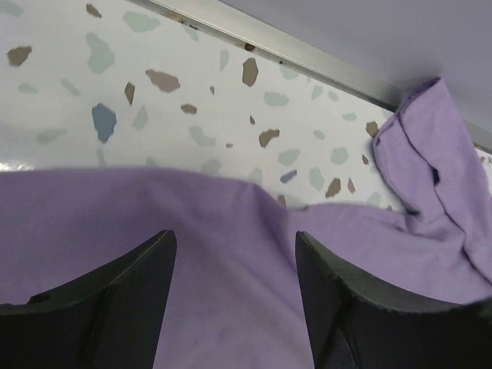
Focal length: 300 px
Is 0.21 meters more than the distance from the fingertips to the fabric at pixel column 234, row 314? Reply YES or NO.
YES
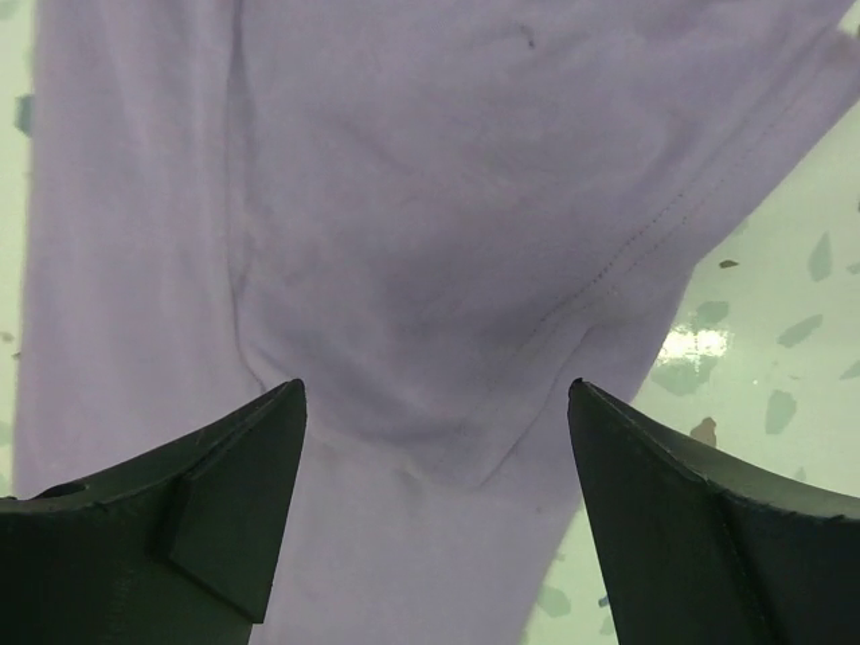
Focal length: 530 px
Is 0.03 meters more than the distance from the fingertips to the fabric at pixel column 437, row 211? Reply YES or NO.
NO
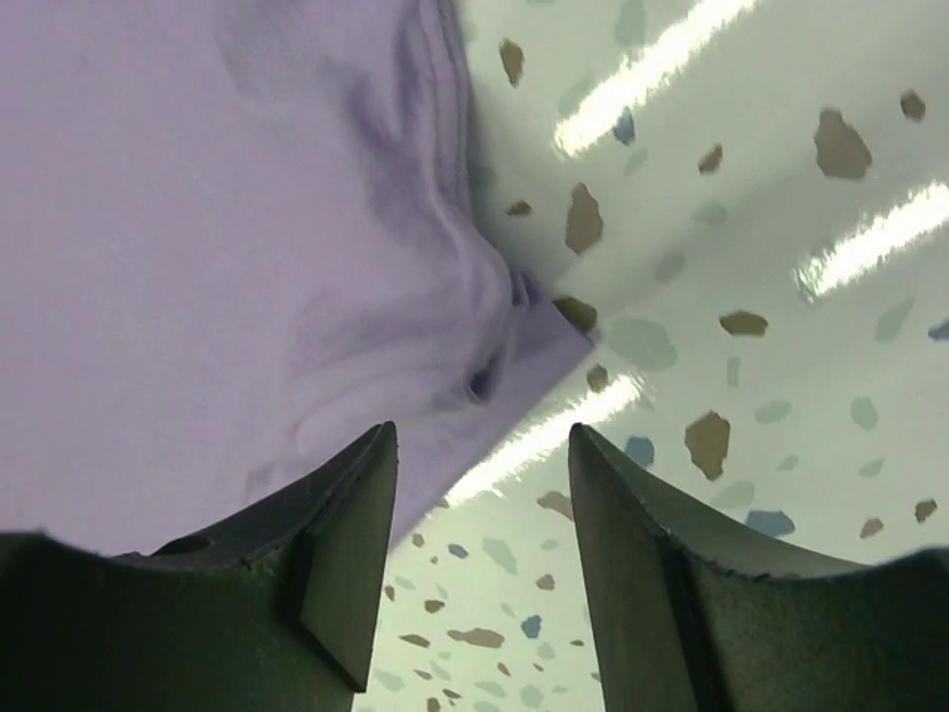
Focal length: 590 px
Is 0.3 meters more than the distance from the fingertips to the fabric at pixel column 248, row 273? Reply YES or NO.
YES
